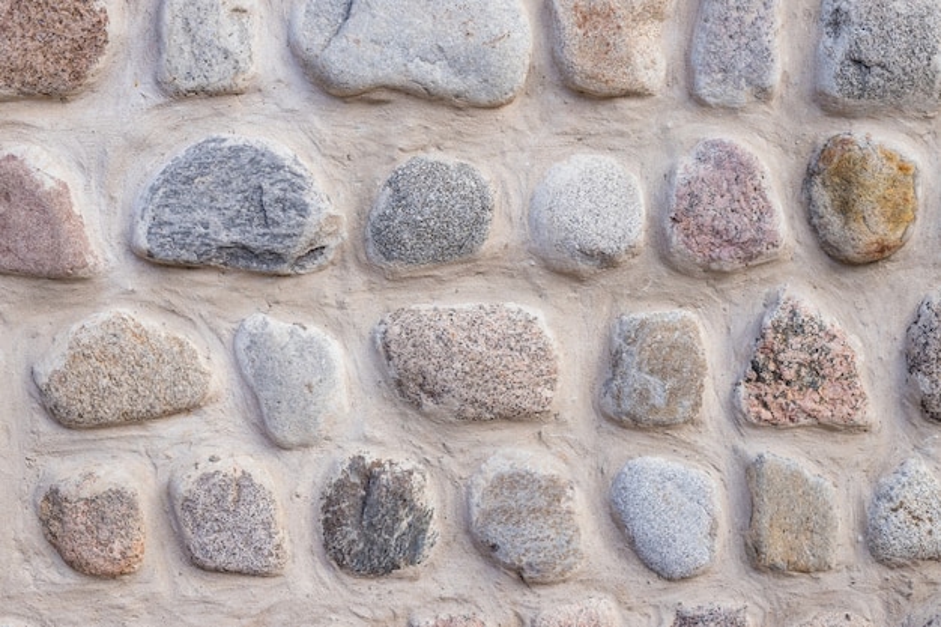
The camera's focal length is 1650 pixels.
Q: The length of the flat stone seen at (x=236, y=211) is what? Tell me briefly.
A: End to end, the flat stone seen at (x=236, y=211) spans about 0.22m.
